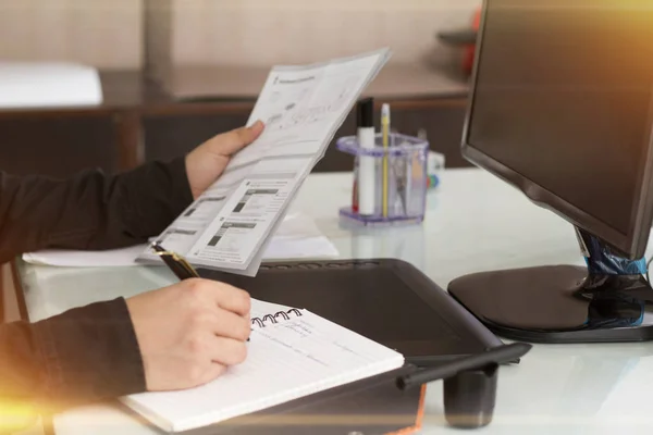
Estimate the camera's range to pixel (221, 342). 3.8 ft
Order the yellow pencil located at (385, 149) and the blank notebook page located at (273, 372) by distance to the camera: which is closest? the blank notebook page
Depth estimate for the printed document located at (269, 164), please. 4.9 ft
